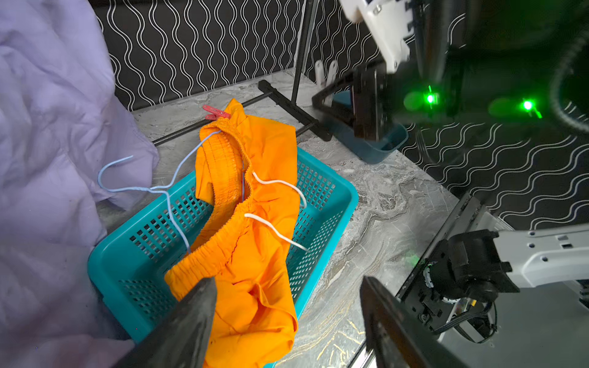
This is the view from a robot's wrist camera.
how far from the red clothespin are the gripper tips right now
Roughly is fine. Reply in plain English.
My estimate: 39 cm.
